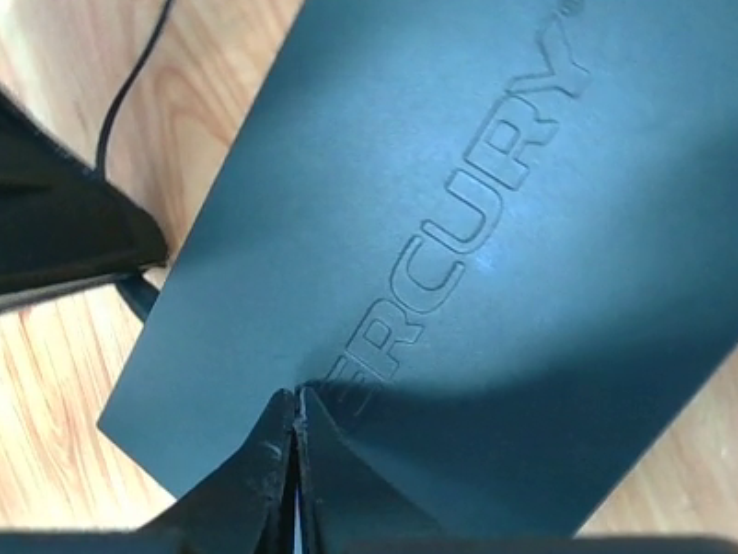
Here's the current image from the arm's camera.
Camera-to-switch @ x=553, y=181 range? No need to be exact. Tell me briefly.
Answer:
Depth: 0.13 m.
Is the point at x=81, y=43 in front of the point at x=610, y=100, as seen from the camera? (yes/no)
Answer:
no
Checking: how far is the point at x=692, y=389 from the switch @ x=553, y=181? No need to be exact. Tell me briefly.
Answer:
approx 0.04 m
